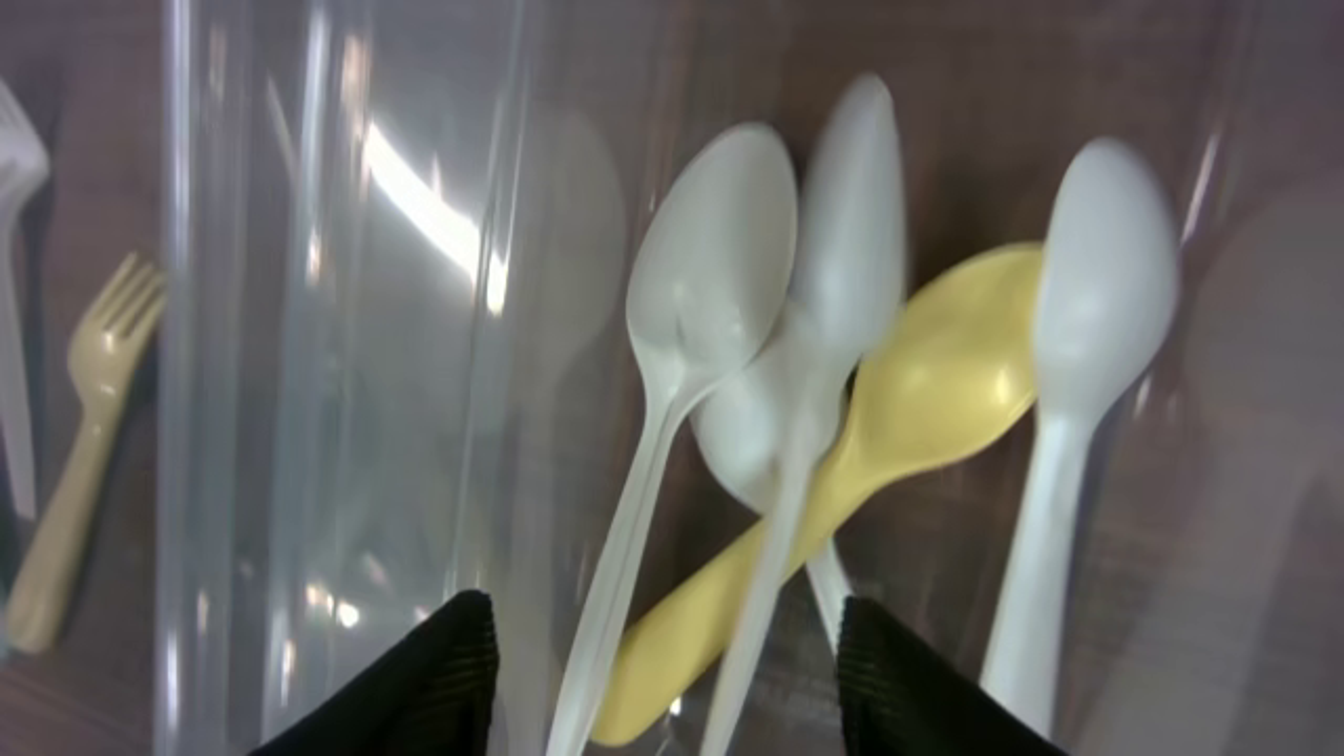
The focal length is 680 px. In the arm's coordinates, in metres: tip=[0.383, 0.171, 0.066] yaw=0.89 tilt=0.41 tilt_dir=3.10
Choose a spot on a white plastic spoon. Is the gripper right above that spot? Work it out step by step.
White plastic spoon: at (847, 290)
Where the gripper would land: (736, 502)
Gap right in the picture ≈ 0.023 m
Gap up in the picture ≈ 0.048 m
Picture right, in the arm's axes = (cos(yaw), sin(yaw)) = (cos(0.89), sin(0.89)) = (0.629, 0.777)
Picture up, in the arm's axes = (-sin(yaw), cos(yaw)) = (-0.777, 0.629)
Move = gap right × picture right + gap up × picture up = 0.023 × (0.629, 0.777) + 0.048 × (-0.777, 0.629) = (-0.023, 0.048) m
Target = tip + move = (0.383, 0.171) + (-0.023, 0.048) = (0.360, 0.219) m
Distance to move = √((-0.023)² + 0.048²) = 0.053 m
Lined up (within 0.02 m)? 0.053 ≥ 0.02, so no
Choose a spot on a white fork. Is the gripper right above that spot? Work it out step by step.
White fork: at (34, 169)
Where the gripper would land: (736, 502)
Gap right in the picture ≈ -0.235 m
Gap up in the picture ≈ 0.089 m
Picture right, in the arm's axes = (cos(yaw), sin(yaw)) = (cos(0.89), sin(0.89)) = (0.629, 0.777)
Picture up, in the arm's axes = (-sin(yaw), cos(yaw)) = (-0.777, 0.629)
Move = gap right × picture right + gap up × picture up = -0.235 × (0.629, 0.777) + 0.089 × (-0.777, 0.629) = (-0.217, -0.127) m
Target = tip + move = (0.383, 0.171) + (-0.217, -0.127) = (0.166, 0.044) m
Distance to move = √((-0.217)² + (-0.127)²) = 0.251 m
Lined up (within 0.02 m)? 0.251 ≥ 0.02, so no
